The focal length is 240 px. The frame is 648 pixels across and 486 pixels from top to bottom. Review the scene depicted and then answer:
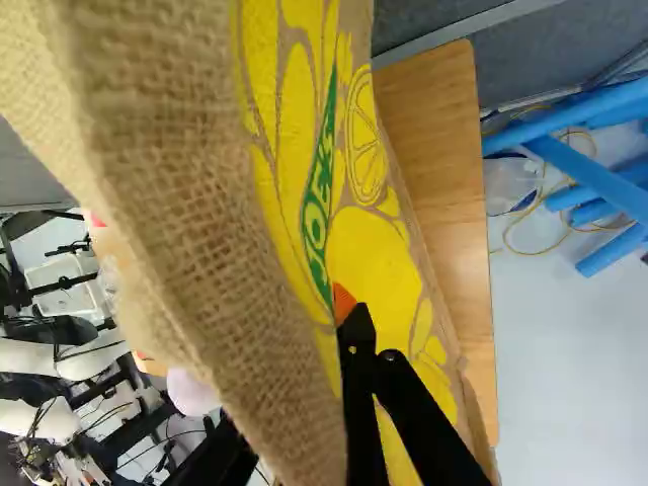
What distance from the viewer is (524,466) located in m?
1.127

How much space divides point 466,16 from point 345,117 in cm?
28.9

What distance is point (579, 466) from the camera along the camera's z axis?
1.028 m

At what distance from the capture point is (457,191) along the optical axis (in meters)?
0.334

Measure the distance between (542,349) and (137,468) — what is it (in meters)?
3.663

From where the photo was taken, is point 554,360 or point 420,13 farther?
point 554,360

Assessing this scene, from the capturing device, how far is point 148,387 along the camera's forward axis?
2461 mm

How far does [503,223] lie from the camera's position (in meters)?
0.929

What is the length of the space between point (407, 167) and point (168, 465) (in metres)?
3.504

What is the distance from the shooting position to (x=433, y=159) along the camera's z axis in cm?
33.4

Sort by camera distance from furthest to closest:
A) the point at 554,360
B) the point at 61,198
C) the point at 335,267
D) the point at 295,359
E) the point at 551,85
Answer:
the point at 554,360
the point at 61,198
the point at 551,85
the point at 335,267
the point at 295,359

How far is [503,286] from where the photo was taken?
0.982 meters

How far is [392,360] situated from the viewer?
4.77 inches

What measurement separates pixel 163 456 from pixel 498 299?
331.9 centimetres

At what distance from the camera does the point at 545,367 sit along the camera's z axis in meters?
0.995

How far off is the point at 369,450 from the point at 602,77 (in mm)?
1016

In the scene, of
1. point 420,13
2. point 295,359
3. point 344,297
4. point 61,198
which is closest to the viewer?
point 295,359

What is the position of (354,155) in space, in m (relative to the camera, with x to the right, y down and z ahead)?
(0.019, -0.085, 0.209)

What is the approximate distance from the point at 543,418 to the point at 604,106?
1227mm

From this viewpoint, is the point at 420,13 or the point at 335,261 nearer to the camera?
the point at 335,261

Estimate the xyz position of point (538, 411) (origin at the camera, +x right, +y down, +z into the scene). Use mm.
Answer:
(910, 704, 1048)

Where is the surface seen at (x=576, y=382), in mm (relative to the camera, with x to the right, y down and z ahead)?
(998, 530, 961)
